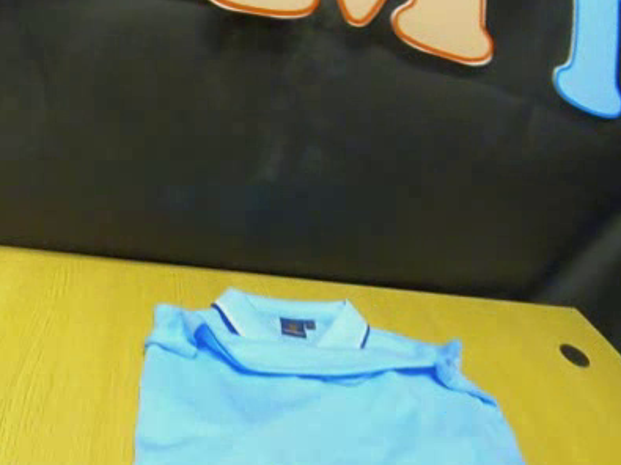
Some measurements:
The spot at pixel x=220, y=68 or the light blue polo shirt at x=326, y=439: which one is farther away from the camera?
spot at pixel x=220, y=68
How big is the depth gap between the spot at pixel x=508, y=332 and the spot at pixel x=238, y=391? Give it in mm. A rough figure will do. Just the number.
273
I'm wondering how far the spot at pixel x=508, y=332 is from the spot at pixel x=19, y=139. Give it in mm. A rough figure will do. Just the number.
642
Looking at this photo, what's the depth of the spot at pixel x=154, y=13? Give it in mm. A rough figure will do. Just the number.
411
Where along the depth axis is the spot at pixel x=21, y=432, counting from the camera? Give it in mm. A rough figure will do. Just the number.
260
